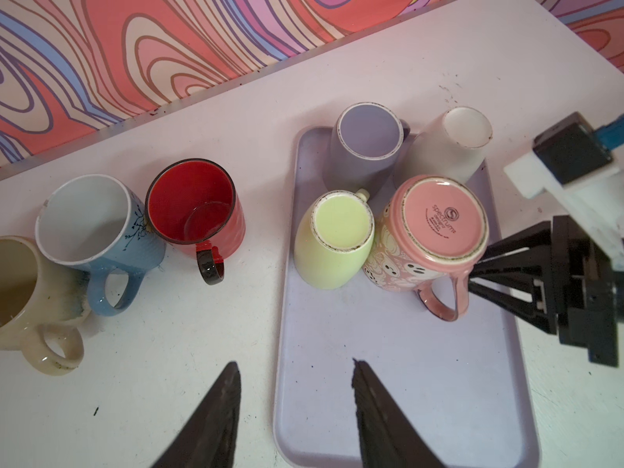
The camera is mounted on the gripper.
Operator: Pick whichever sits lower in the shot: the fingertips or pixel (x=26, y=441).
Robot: pixel (x=26, y=441)
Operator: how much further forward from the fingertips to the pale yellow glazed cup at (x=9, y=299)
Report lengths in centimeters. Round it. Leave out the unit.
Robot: 16
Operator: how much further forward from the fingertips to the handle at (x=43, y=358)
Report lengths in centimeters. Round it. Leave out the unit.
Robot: 9
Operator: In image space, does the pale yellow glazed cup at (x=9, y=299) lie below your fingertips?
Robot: no
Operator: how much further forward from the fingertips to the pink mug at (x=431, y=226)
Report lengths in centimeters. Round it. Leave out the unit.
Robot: 14
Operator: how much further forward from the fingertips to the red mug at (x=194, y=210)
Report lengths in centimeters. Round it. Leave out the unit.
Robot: 25
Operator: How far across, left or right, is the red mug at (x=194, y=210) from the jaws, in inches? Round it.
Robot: 5 to the left
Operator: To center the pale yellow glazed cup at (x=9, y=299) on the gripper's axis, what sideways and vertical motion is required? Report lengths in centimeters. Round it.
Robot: 30 to the left and 10 down
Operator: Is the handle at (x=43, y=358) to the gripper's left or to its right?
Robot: left
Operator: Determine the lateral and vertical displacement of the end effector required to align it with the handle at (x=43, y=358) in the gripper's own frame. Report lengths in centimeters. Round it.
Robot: 21 to the left and 10 down
